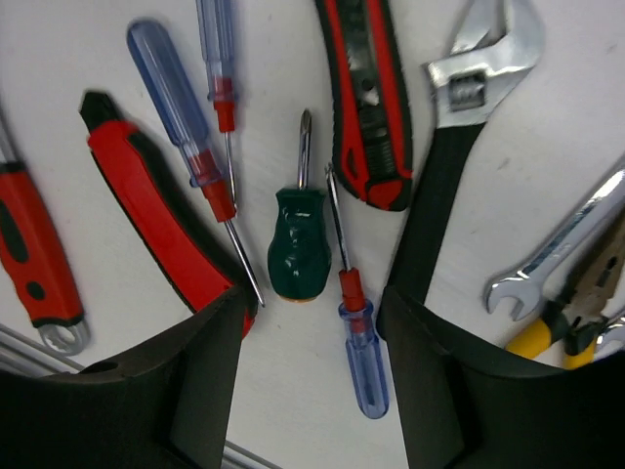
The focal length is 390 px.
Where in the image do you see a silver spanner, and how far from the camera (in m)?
(557, 249), 0.209 m

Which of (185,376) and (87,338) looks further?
(87,338)

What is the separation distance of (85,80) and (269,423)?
0.823ft

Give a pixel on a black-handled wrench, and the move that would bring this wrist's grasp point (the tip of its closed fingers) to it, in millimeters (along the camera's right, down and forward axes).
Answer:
[449, 176], offset (70, -54, 48)

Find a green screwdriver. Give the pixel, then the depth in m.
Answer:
[300, 244], 0.199 m

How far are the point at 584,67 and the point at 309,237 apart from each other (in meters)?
0.154

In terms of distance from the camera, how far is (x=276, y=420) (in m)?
0.279

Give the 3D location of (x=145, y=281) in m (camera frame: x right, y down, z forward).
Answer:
(-0.111, 0.029, 0.249)

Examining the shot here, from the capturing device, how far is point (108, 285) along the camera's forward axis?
0.253 m

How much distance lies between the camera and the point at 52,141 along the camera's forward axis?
22.1 cm

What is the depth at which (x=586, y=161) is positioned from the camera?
0.633 feet

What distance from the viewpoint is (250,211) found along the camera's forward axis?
0.732 feet

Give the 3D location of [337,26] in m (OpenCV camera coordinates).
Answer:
(0.009, -0.093, 0.169)

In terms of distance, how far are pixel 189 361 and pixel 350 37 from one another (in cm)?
15.0

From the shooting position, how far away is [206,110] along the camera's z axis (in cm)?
20.5

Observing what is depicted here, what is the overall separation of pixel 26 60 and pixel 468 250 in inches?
10.41

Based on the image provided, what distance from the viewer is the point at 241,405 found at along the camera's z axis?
277 millimetres

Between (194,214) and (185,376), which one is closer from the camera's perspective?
(185,376)

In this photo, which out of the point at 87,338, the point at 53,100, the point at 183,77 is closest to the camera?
the point at 183,77

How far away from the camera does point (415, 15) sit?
179 mm
